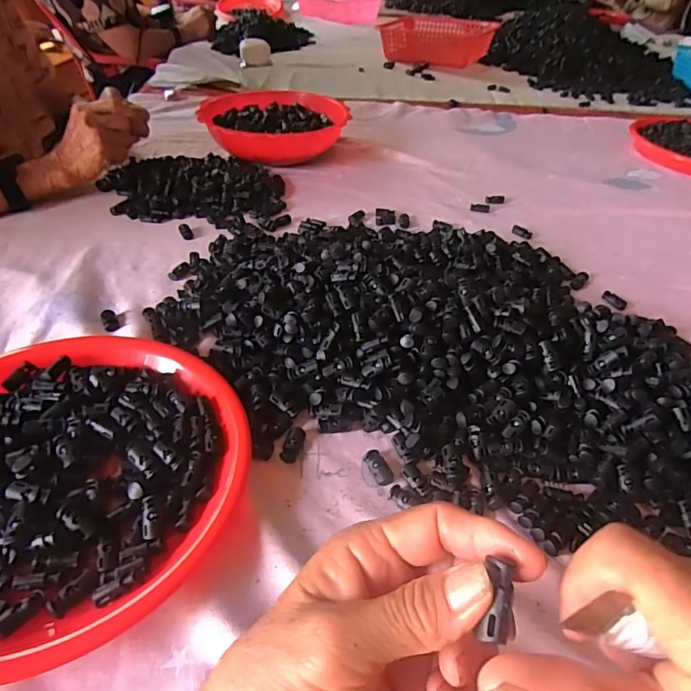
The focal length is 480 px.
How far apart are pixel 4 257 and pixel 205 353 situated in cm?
29.6

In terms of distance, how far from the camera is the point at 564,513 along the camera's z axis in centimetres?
34.4

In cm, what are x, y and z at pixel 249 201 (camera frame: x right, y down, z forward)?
(-13.0, -19.6, 65.8)

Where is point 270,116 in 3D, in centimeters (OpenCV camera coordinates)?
(-12.0, -36.8, 77.7)

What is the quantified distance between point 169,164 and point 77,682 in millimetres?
624

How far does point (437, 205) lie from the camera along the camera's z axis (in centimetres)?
68.9

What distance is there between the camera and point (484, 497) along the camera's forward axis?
352 mm

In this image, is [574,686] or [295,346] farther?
[295,346]

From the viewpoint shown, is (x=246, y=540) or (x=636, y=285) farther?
(x=636, y=285)

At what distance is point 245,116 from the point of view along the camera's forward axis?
2.538 ft

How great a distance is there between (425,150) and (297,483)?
2.170 feet

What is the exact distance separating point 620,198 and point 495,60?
0.78 m

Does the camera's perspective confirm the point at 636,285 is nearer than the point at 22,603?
No

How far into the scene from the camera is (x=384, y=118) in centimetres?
94.2

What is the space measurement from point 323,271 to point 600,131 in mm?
751

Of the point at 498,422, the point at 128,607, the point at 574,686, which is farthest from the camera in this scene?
the point at 498,422

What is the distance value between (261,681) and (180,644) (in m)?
0.14

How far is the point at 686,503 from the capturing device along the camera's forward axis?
0.34 meters

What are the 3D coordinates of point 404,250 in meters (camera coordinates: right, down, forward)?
(0.070, -0.113, 0.578)

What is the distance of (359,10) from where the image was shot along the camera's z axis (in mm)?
1547

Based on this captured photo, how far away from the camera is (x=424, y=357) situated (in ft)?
1.36

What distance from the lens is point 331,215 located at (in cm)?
65.3

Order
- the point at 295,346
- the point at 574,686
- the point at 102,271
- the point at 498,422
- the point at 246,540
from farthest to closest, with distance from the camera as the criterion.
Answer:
the point at 102,271, the point at 295,346, the point at 498,422, the point at 246,540, the point at 574,686
